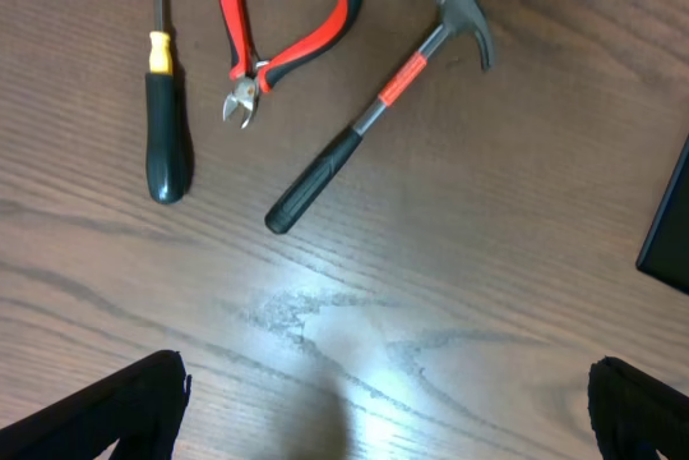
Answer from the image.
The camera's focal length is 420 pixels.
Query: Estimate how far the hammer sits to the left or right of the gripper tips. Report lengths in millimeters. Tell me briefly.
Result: That's 40mm to the right.
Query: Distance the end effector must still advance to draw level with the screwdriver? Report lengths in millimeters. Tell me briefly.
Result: 167mm ahead.
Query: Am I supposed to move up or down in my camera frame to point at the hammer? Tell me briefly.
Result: Move the hand up.
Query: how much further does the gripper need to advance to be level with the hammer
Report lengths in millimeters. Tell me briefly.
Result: That'd be 200mm.
